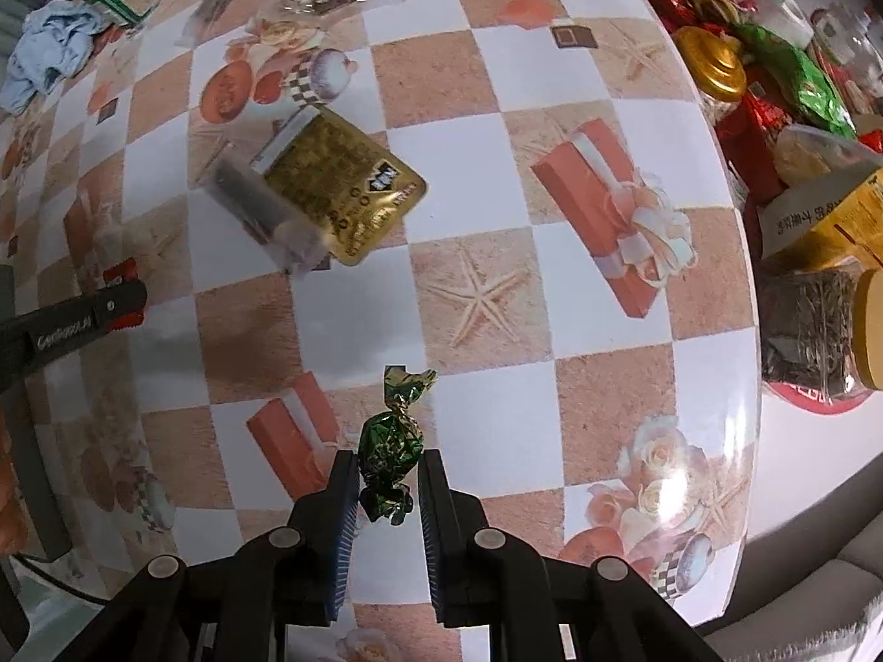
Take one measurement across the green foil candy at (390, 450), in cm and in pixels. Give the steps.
Actual span ≈ 4.8 cm
Endpoints: (378, 518), (405, 368)
Apparent span = √((405 − 378)² + (518 − 368)²) = 152 px
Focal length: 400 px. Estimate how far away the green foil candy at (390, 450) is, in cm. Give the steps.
Distance from the camera = focal length × actual span ÷ apparent span = 400 × 4.8 ÷ 152 = 12.6 cm
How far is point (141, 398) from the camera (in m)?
0.231
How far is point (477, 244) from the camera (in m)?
0.184
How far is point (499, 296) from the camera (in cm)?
18.4
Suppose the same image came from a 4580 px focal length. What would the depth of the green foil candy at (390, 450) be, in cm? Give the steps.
Distance from the camera = focal length × actual span ÷ apparent span = 4580 × 4.8 ÷ 152 = 144.6 cm
